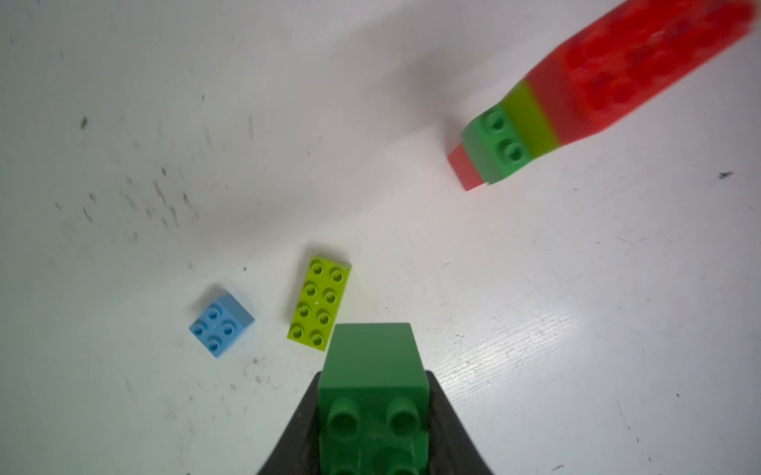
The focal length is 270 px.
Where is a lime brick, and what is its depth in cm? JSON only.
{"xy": [319, 302], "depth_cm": 20.6}
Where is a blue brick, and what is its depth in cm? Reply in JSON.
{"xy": [221, 325], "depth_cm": 20.6}
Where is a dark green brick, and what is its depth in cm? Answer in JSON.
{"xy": [373, 361], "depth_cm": 8.5}
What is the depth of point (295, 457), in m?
0.060
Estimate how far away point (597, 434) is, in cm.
22.5
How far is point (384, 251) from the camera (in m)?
0.226
